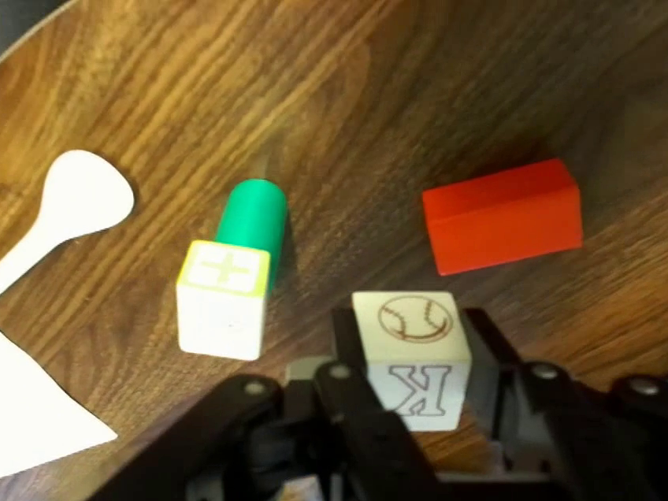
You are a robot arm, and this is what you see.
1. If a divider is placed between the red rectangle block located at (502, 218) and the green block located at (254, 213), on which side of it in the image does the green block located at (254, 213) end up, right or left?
left
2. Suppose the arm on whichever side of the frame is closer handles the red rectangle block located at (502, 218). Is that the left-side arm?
no
